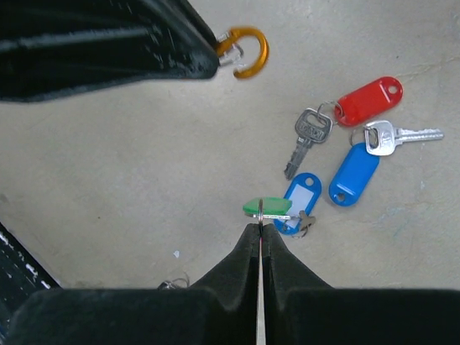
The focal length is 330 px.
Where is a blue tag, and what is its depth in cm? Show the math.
Position in the image: (352, 178)
Edges: (336, 204), (367, 152)
Span in pixels = sqrt((367 - 336)^2 + (204 - 152)^2) = 61 px
Actual span: about 4.2 cm
Depth = focal length * actual span / span in pixels = 330 * 4.2 / 61 = 22.7 cm
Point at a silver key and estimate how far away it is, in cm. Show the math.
Position in the image: (387, 136)
Edges: (365, 140), (441, 131)
Span in pixels = sqrt((441 - 365)^2 + (140 - 131)^2) = 77 px
Actual span: about 5.2 cm
Depth = focal length * actual span / span in pixels = 330 * 5.2 / 77 = 22.3 cm
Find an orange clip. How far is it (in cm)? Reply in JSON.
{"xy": [236, 33], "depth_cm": 14.1}
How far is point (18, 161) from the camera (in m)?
0.28
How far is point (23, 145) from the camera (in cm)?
27.6
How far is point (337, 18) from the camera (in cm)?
23.2
